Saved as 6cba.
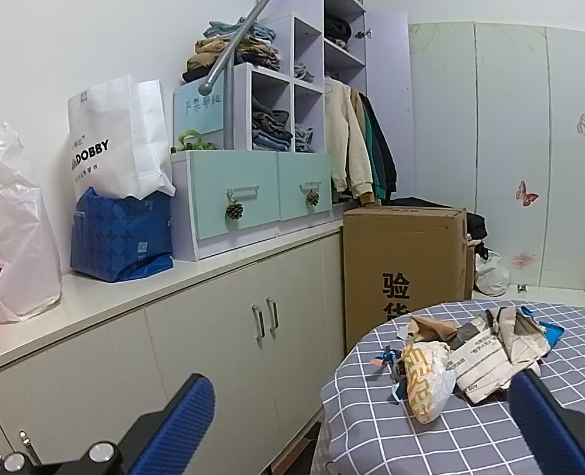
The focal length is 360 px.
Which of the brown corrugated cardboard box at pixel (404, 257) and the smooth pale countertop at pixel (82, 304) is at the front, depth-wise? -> The smooth pale countertop.
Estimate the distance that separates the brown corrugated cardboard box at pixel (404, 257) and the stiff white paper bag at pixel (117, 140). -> 102.0 centimetres.
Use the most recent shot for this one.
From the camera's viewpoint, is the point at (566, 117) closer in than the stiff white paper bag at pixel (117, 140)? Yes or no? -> No.
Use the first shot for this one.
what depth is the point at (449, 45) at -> 164.9 centimetres.
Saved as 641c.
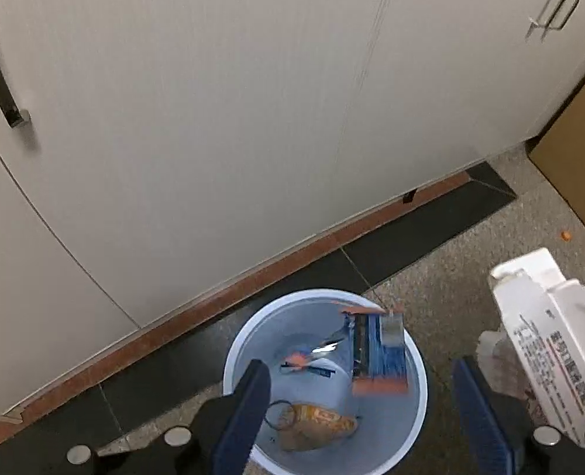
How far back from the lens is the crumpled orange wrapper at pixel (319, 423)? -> 55.8 centimetres.
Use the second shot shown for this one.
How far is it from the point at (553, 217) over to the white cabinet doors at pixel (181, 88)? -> 110.1 centimetres.
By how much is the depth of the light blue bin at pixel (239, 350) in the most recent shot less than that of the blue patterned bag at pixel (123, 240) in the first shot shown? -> 39.3 centimetres.
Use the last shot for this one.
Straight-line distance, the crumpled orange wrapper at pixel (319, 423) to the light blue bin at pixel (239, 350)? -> 25.7 centimetres.
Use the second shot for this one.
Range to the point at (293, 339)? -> 56.6 centimetres.
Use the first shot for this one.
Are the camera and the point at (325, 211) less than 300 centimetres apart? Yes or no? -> Yes.
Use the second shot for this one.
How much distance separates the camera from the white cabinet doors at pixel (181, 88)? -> 28.7 centimetres.
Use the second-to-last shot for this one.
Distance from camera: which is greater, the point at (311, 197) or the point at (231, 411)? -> The point at (311, 197).
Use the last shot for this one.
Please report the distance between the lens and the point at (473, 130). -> 69.6 centimetres.
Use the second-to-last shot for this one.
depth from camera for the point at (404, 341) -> 53.7 centimetres.
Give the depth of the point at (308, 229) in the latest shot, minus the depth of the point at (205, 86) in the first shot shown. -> -29.0 centimetres.
